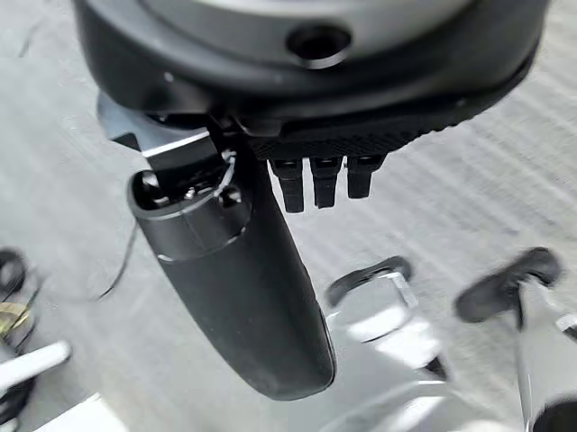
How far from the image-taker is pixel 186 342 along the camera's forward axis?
0.708 meters

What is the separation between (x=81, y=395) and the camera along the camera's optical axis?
31.30 inches

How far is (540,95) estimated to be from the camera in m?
0.540

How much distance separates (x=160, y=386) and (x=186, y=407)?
8.7cm

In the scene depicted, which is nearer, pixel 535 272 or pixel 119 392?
pixel 535 272

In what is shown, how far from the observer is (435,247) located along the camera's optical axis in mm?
578

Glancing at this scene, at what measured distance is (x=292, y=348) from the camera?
9.3 centimetres

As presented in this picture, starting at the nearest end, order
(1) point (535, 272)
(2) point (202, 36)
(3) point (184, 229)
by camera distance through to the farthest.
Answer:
(2) point (202, 36)
(3) point (184, 229)
(1) point (535, 272)

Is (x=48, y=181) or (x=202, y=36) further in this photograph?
(x=48, y=181)

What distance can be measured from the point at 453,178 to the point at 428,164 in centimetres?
5.8

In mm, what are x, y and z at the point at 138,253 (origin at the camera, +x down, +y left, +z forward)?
(76, 409, 740)

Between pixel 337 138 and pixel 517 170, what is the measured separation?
65.9 centimetres

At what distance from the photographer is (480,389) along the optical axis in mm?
560

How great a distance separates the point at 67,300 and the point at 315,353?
97.7cm

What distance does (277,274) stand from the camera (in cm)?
7.9

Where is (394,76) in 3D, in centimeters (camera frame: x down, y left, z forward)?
(-2.6, -1.9, 4.9)

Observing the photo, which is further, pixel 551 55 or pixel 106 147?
pixel 106 147

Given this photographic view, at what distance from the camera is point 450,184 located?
1.877 ft

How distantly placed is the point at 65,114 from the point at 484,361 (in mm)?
1251

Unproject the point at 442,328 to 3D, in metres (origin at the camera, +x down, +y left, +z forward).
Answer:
(0.217, -0.319, 0.574)

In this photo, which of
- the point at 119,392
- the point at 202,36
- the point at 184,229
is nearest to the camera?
the point at 202,36

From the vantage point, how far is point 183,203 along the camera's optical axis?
64 millimetres

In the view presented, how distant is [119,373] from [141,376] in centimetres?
7.5
